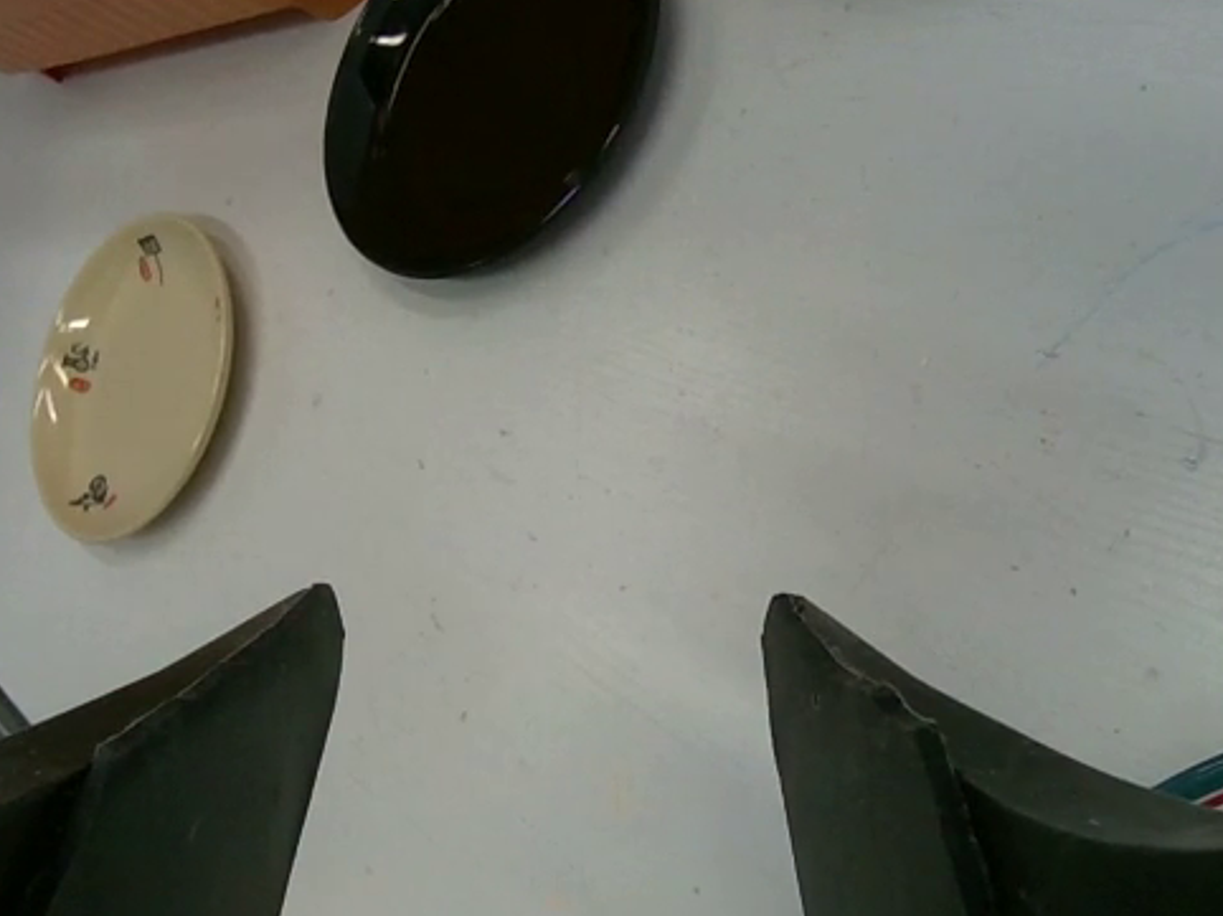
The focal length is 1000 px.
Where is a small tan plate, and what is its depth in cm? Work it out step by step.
Position in the image: (138, 351)
Edges: (89, 539), (177, 216)
Apparent size = √((177 - 89)² + (539 - 216)²) = 335 px
True size ≈ 15.1 cm
Depth = focal length × true size / apparent size = 1000 × 15.1 / 335 = 45.1 cm
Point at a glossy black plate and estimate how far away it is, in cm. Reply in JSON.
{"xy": [498, 57], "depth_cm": 35.4}
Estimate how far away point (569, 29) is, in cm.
33.5
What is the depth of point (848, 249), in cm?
27.3
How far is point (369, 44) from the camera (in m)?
0.381
